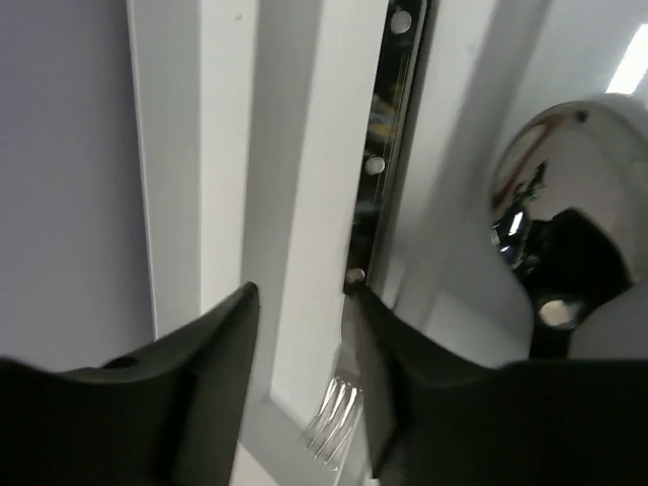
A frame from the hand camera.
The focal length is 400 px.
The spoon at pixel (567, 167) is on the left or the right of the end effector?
right
